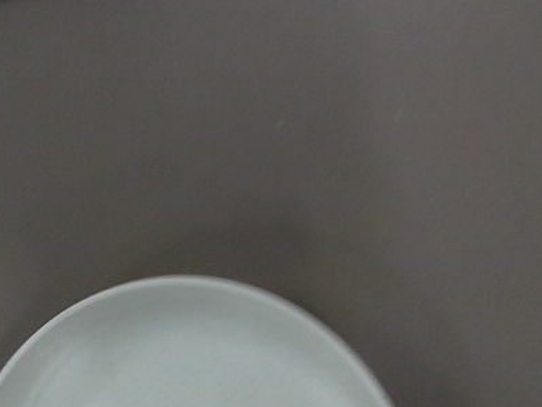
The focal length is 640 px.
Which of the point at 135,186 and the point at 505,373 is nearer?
the point at 505,373

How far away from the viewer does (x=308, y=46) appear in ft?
0.950

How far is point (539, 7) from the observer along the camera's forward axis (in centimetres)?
27.8

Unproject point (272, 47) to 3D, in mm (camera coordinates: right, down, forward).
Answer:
(1, -71, 291)

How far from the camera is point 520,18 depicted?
27.9 cm

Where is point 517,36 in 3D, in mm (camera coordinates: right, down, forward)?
(107, -72, 278)

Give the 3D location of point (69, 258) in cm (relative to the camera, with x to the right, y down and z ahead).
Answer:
(-9.5, 2.6, 29.8)

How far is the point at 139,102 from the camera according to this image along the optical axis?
11.74 inches

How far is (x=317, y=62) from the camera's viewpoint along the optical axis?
0.947ft

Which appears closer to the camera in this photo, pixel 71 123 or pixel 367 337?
pixel 367 337

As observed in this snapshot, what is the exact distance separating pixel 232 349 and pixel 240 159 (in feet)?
0.280

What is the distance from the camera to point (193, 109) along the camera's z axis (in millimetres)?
295

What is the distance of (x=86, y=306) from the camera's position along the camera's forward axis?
0.267 m

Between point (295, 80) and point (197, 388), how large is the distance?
0.145 m

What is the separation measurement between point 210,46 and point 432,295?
0.493 feet

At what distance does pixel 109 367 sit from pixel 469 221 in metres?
0.171

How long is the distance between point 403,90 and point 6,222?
196 mm

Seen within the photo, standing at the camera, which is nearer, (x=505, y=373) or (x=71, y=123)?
(x=505, y=373)

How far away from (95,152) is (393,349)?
16.3 cm

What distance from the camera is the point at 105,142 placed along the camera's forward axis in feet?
0.982

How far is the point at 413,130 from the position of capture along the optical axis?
282 mm
